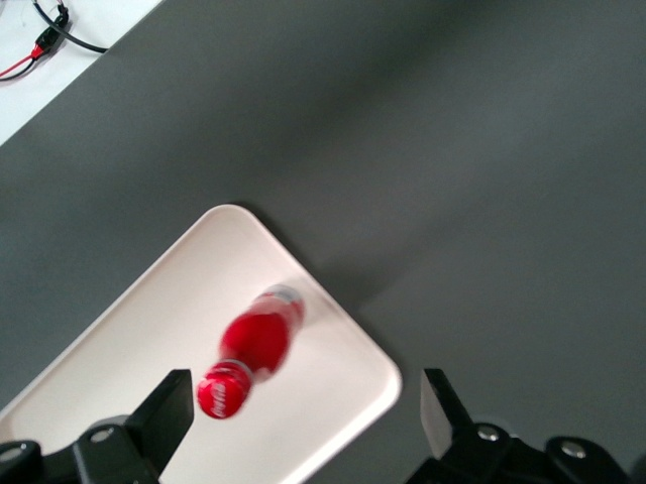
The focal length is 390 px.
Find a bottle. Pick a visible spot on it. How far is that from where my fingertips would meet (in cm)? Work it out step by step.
Where the fingertips would meet: pixel (303, 376), depth ~ 15.5 cm
Bottle: pixel (254, 343), depth ~ 26.3 cm
Ahead = object depth - fingertip depth = 26.3 - 15.5 = 10.8 cm
Right of the fingertips ~ -3.9 cm
Down from the fingertips ~ 1.5 cm
Total distance = sqrt(ahead**2 + right**2 + down**2) = sqrt(10.8**2 + (-3.9)**2 + 1.5**2) = 11.6 cm
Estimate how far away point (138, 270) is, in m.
0.401
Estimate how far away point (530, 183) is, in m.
0.376
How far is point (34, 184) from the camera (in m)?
0.399
